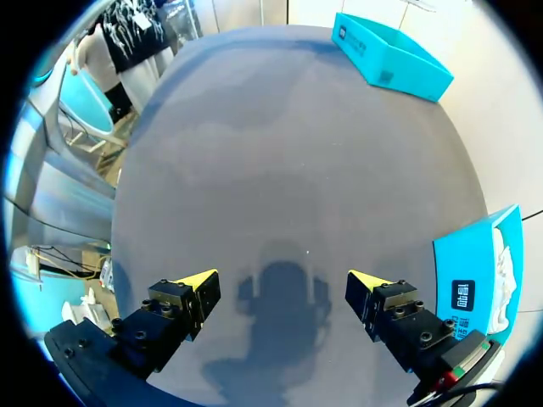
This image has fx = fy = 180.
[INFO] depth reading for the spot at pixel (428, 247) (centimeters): 24.2
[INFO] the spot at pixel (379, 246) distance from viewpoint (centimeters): 24.6
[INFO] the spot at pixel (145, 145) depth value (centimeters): 30.1
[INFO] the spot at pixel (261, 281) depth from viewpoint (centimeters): 23.4
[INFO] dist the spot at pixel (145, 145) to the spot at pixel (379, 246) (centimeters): 51.4
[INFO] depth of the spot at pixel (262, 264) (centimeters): 24.1
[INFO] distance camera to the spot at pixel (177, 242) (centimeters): 24.7
